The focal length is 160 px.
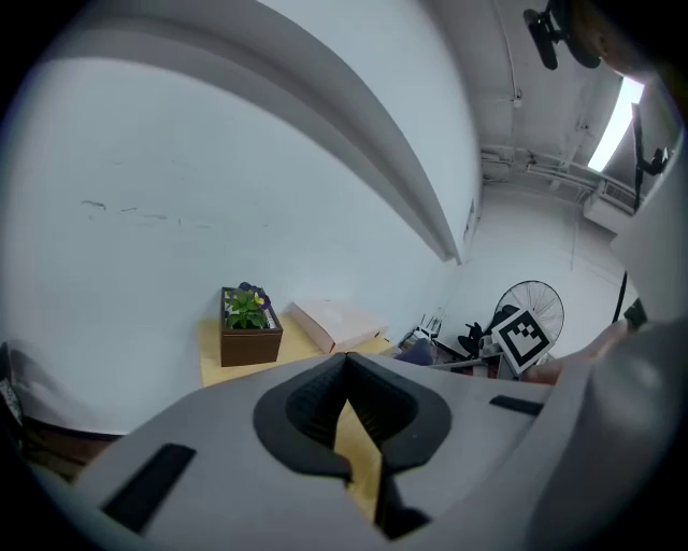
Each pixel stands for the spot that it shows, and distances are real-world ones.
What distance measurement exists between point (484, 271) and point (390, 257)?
2.354 meters

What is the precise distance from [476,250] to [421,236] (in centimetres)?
196.3

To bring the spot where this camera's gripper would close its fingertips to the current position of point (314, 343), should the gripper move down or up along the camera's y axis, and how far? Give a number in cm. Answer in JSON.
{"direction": "down", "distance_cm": 15.3}

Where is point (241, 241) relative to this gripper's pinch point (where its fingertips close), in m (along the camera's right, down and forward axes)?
(-0.289, -0.146, 0.281)

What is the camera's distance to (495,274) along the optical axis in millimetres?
2074

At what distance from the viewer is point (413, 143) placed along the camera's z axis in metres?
0.476

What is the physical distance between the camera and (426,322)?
6.939 ft

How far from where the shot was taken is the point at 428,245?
1.302 m

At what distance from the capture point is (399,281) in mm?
1122

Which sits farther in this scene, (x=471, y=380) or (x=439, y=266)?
(x=439, y=266)

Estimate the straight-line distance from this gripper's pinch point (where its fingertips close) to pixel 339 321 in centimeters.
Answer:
43.4

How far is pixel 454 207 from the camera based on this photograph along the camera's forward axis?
1.038 metres

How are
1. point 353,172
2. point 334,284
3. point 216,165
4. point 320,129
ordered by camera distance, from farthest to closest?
point 334,284, point 353,172, point 320,129, point 216,165

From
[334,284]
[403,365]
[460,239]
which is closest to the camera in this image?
[403,365]

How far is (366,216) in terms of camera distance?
0.678m

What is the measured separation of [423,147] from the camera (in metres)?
0.527

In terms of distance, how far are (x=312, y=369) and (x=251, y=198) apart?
446 mm

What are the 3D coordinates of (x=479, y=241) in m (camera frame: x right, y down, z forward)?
(2.254, -0.571, 2.231)

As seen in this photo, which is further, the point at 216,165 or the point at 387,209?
the point at 387,209

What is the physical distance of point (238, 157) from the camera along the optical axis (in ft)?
1.000

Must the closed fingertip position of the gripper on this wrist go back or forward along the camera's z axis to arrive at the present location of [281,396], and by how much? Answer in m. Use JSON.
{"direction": "back", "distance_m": 0.052}

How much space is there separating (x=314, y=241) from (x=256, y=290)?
287 millimetres

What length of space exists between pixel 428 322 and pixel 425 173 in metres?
2.062

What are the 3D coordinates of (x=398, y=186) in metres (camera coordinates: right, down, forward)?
(0.273, -0.459, 0.754)

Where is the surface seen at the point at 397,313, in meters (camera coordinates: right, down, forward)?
(0.441, 0.323, 1.322)

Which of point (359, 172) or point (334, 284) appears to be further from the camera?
point (334, 284)

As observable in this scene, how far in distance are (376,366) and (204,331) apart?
453mm
